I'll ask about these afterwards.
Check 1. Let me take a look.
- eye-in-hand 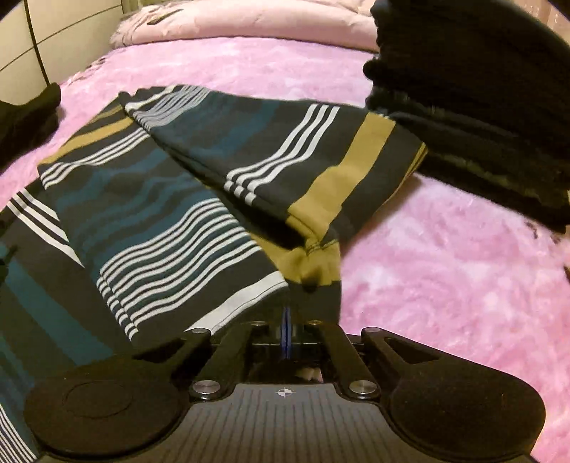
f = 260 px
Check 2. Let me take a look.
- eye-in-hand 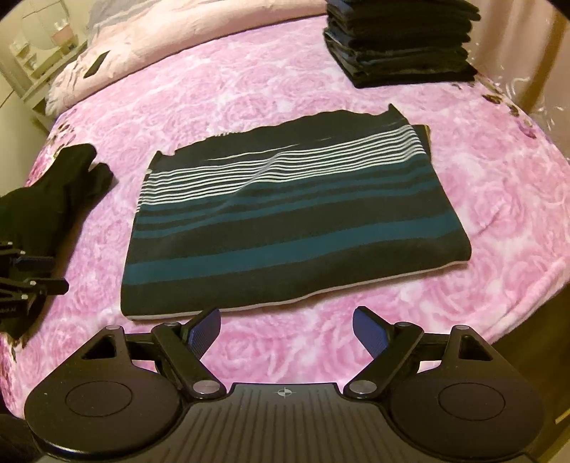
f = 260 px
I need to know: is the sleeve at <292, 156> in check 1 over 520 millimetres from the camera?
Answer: no
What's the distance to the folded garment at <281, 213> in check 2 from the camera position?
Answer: 341 millimetres
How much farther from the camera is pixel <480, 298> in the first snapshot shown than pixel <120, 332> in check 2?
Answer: 93 millimetres
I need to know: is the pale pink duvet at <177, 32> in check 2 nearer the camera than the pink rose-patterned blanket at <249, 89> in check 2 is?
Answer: no
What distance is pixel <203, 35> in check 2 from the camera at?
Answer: 695 millimetres
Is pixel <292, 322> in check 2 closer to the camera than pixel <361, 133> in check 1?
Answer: no
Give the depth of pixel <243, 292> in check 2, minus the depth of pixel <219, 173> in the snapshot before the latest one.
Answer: 80 millimetres
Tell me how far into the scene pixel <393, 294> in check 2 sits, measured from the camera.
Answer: 285 millimetres
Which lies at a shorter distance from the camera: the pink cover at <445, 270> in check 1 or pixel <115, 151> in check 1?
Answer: the pink cover at <445, 270> in check 1
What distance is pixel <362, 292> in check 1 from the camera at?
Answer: 182 millimetres
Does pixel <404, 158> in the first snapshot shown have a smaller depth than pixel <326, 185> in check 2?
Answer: yes
